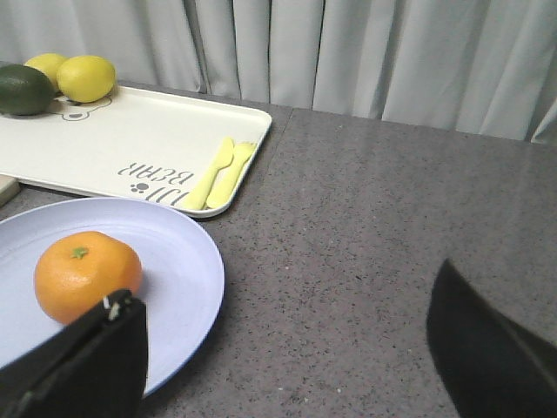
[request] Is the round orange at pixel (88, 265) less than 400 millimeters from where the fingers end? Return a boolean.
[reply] true
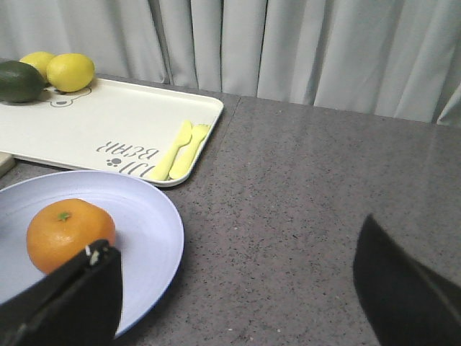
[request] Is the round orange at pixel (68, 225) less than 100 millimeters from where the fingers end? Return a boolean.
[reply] false
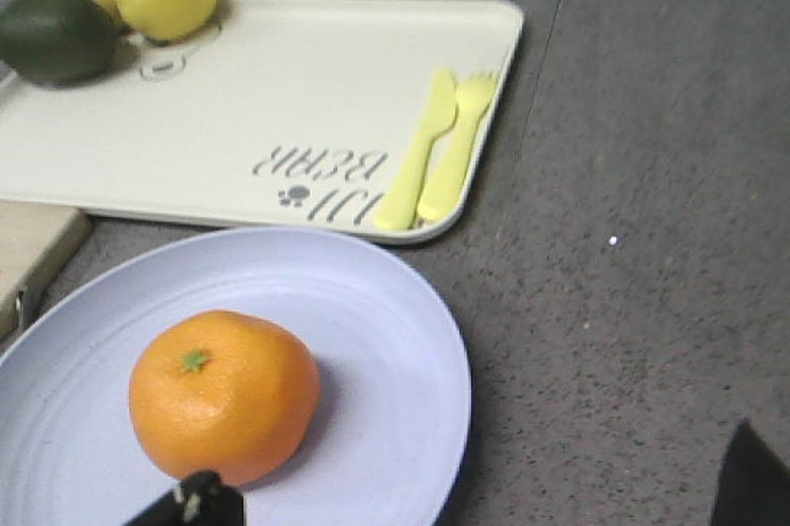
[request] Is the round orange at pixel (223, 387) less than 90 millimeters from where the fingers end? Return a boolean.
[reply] false
